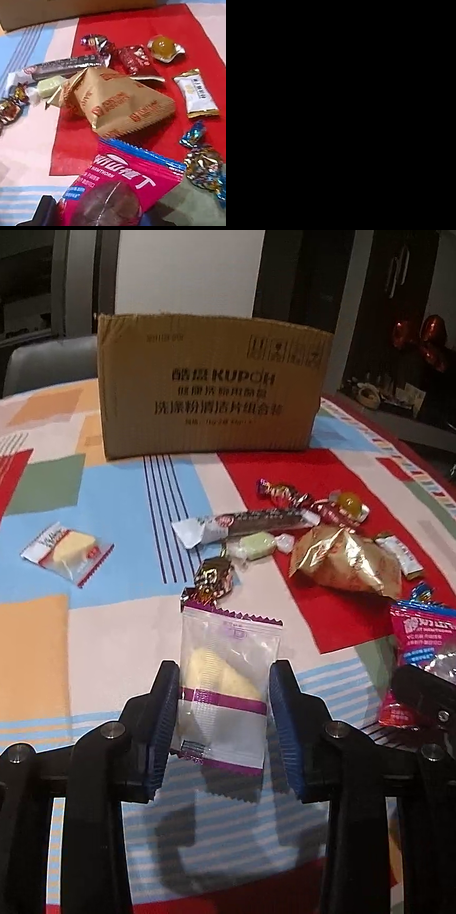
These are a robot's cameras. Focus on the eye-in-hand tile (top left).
- distance between the jelly cup seen at (165, 47) and the gold bag seen at (116, 104): 4.4 inches
- width (the gold bag seen at (116, 104)): 2.5 inches
